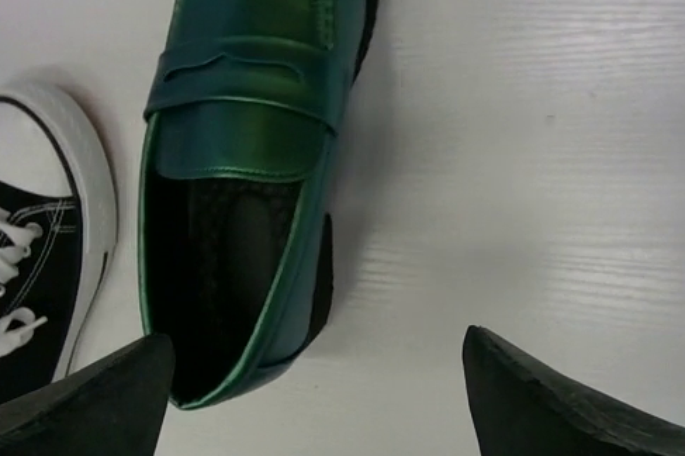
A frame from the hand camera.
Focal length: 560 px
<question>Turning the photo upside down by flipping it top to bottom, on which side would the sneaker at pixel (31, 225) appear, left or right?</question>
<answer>Left</answer>
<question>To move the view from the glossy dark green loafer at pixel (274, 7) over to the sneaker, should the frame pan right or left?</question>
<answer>Left</answer>
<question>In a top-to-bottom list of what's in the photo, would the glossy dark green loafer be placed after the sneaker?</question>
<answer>No</answer>
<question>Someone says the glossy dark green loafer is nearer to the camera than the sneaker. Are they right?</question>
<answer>Yes</answer>
